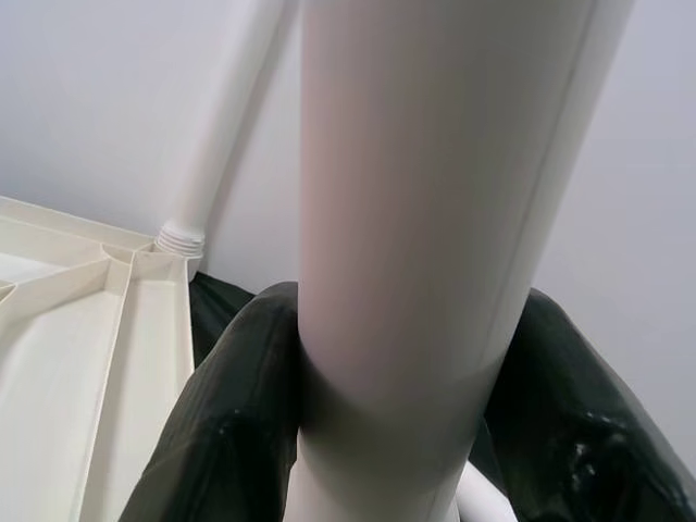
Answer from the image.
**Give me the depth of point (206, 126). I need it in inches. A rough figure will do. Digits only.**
18

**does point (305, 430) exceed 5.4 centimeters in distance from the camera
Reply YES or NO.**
YES.

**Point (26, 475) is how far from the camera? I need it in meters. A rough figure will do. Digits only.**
0.22

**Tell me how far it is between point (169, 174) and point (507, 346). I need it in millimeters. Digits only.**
479

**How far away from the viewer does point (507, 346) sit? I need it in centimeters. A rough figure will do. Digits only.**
7

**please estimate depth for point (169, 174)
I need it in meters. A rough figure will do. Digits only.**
0.48

